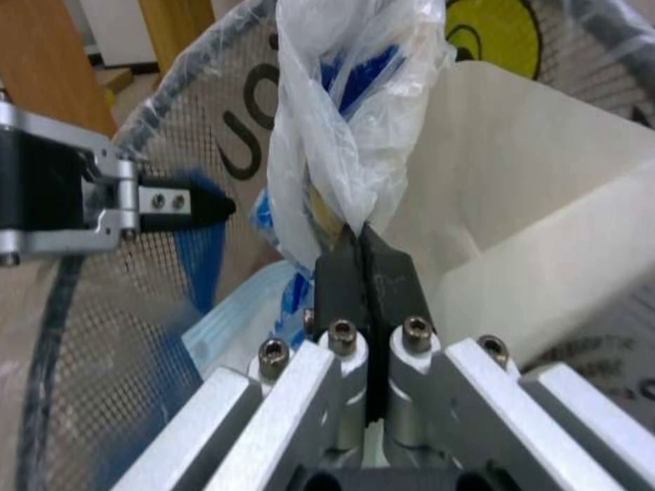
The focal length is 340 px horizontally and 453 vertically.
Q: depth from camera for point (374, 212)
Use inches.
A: ~5 inches
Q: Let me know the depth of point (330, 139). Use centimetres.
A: ~13 centimetres
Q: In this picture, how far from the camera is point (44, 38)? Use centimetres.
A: ~111 centimetres
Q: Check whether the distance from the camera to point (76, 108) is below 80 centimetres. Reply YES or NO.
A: NO
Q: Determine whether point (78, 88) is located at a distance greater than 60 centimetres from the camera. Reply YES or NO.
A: YES
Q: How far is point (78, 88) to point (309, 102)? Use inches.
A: ~57 inches
